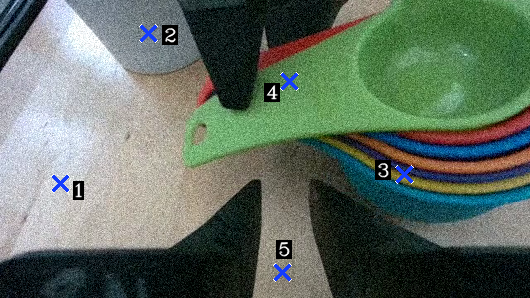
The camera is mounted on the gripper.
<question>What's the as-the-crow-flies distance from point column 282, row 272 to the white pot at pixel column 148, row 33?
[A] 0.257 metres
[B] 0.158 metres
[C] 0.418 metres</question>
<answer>[B] 0.158 metres</answer>
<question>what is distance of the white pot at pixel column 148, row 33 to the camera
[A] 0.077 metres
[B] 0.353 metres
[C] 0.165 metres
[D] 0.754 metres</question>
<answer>[C] 0.165 metres</answer>
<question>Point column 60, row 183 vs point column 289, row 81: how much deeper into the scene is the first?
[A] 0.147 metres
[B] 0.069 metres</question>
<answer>[B] 0.069 metres</answer>
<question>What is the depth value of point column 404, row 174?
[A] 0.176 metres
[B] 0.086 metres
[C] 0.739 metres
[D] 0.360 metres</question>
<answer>[B] 0.086 metres</answer>
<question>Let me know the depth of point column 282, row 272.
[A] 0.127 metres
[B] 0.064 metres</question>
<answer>[A] 0.127 metres</answer>
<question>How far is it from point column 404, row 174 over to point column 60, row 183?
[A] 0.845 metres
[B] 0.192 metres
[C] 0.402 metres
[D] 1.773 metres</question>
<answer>[B] 0.192 metres</answer>
